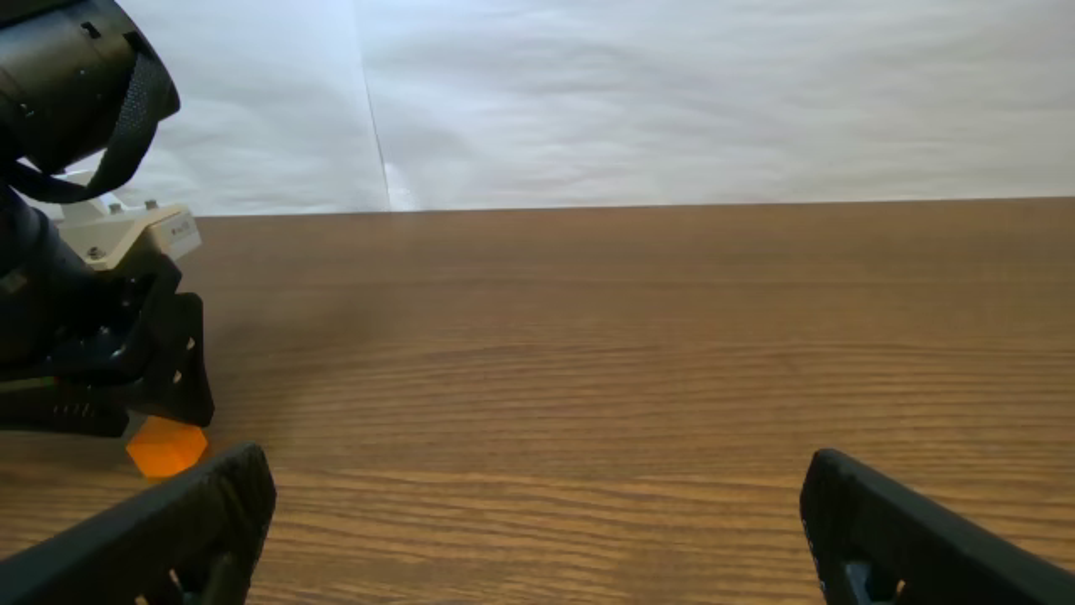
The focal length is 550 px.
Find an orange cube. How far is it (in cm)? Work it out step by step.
Pixel: (165, 447)
Opposite edges: (145, 474), (184, 424)
Size in pixels = sqrt((184 - 145)**2 + (474 - 424)**2) = 63 px
True size ~ 3.7 cm
Depth = focal length * true size / size in pixels = 550 * 3.7 / 63 = 32.3 cm
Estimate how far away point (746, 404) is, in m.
0.352
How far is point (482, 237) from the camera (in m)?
0.576
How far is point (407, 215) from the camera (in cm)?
63.4
